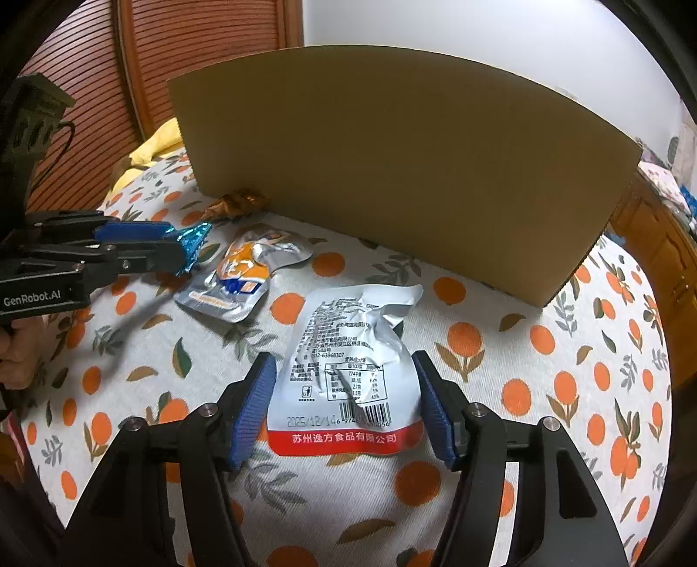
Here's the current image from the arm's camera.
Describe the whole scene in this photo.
A wrist or hand-held camera looks down at a table with a printed cloth, where a silver packet lies between two dark gripper fingers. Other small wrapped items and a second gripper are at the left, and a large brown cardboard panel stands behind them. Brown slatted doors and wooden furniture are visible in the background.
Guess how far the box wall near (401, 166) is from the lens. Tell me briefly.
The camera is 4.8 inches from the box wall near (401, 166).
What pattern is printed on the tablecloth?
It has orange round fruits and leafy sprigs on a whitish background.
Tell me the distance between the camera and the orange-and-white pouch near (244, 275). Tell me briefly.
5.6 inches from the camera.
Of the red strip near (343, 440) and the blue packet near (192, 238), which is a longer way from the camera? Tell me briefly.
The blue packet, it's more distant.
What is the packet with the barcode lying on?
The patterned tablecloth
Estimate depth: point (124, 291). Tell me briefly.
6.0 inches or so.
